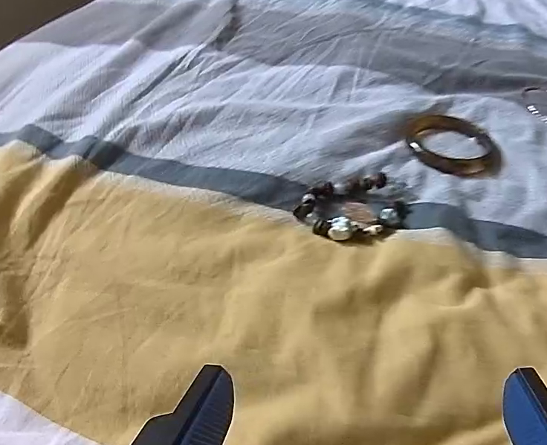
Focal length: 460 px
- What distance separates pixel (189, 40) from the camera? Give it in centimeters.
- Estimated at 50.1 centimeters.
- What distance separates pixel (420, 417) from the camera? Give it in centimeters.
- Estimated at 19.8 centimeters.
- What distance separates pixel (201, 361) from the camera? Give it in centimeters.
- Estimated at 23.2 centimeters.
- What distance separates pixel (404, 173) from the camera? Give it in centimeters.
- Estimated at 32.2 centimeters.
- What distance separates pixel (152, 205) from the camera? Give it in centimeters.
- Estimated at 31.1 centimeters.
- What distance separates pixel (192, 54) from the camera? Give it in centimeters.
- Estimated at 46.3 centimeters.
